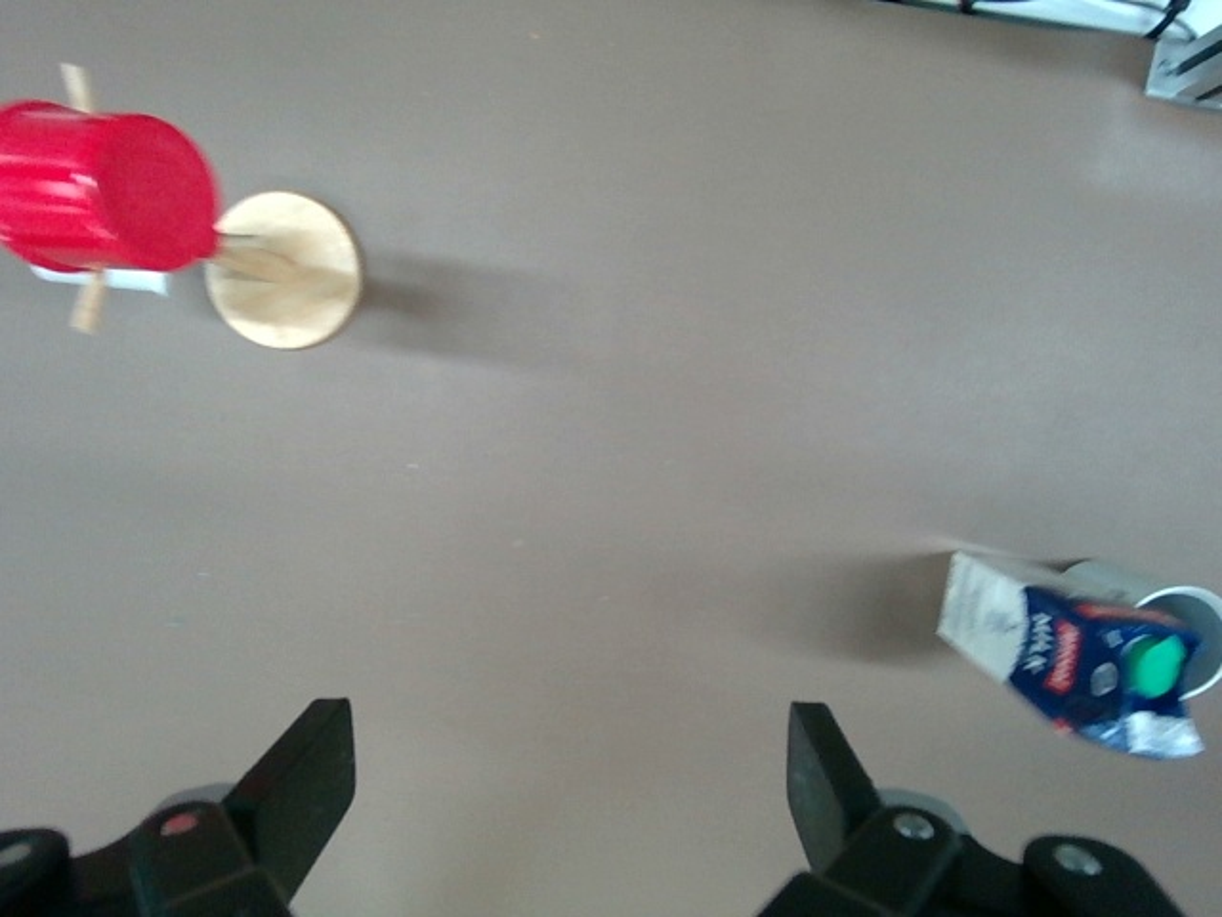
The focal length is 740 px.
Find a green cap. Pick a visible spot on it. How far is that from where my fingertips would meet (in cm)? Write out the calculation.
Where the fingertips would meet: pixel (570, 746), depth ≈ 16.4 cm
Green cap: pixel (1152, 658), depth ≈ 41.7 cm
Ahead = object depth − fingertip depth = 41.7 − 16.4 = 25.3 cm
Right of the fingertips ≈ 31.5 cm
Down from the fingertips ≈ 4.7 cm
Distance = √(ahead² + right² + down²) = √(25.3² + 31.5² + 4.7²) = 40.7 cm
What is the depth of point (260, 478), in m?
0.626
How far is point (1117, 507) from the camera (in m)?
0.607
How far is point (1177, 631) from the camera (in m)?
0.421
